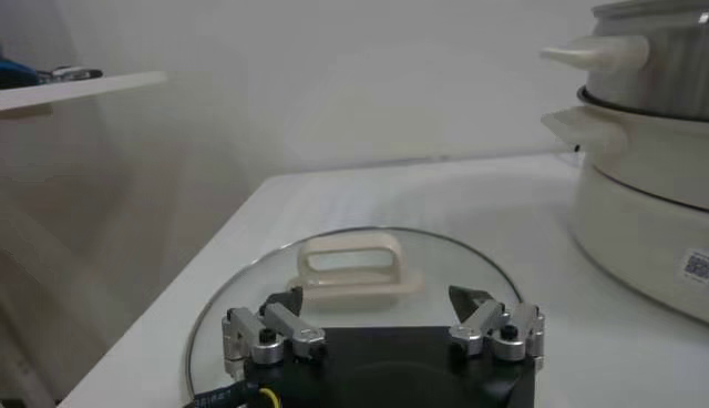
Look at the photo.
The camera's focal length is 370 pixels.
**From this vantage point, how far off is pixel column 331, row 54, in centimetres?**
About 61.0 centimetres

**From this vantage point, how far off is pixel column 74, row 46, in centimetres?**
About 64.2 centimetres

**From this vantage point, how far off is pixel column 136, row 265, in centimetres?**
About 83.6 centimetres

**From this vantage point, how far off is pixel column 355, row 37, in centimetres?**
About 59.5 centimetres

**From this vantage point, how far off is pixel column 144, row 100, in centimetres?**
About 67.2 centimetres

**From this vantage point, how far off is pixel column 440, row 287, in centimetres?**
About 33.3 centimetres

